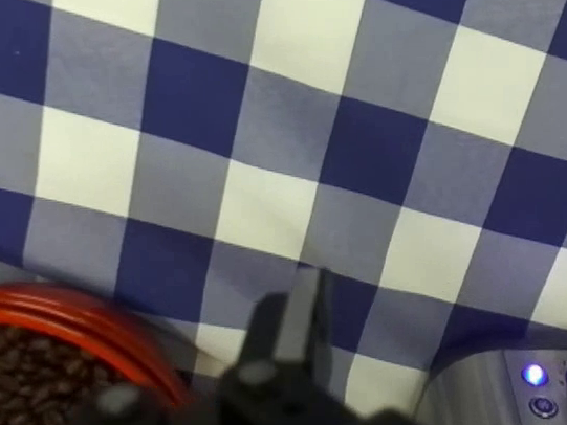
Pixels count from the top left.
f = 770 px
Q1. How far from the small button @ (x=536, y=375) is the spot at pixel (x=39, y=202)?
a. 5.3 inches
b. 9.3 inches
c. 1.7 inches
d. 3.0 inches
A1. b

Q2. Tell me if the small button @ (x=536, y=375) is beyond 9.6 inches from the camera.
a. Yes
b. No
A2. a

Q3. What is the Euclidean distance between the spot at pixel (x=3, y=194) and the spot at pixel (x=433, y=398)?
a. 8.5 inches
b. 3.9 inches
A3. a

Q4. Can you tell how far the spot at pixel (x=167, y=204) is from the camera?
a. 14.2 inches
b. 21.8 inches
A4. a

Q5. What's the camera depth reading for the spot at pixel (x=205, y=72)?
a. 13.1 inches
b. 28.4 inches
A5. a

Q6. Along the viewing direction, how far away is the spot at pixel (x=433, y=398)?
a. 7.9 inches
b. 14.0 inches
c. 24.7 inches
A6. b

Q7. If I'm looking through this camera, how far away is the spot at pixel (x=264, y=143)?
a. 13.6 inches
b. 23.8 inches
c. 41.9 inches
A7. a

